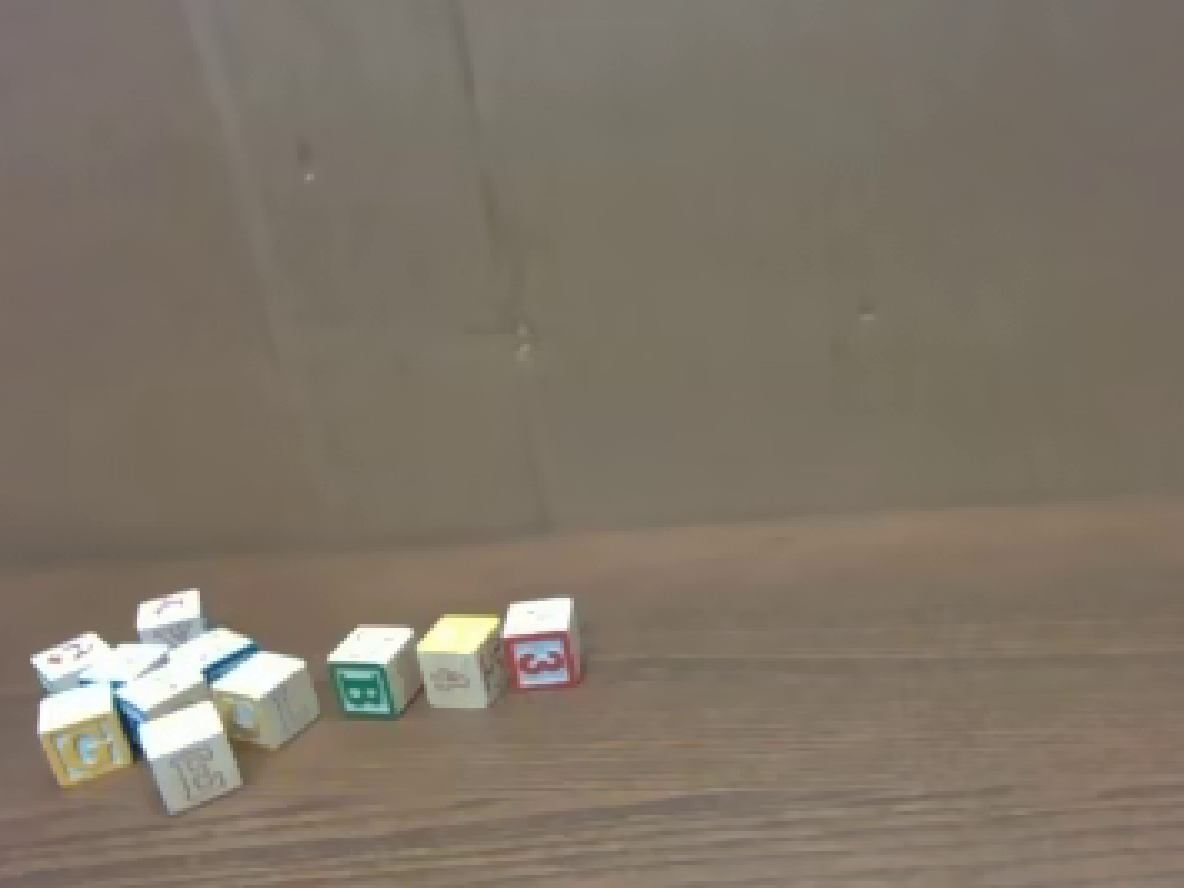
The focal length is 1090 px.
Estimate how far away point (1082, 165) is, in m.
0.53
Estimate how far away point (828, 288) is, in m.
0.57
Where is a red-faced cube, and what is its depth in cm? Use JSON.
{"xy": [541, 632], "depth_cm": 48.0}
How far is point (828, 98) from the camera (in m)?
0.53
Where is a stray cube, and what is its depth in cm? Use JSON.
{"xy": [371, 662], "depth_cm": 47.7}
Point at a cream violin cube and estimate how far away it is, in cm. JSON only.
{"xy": [191, 762], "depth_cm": 43.6}
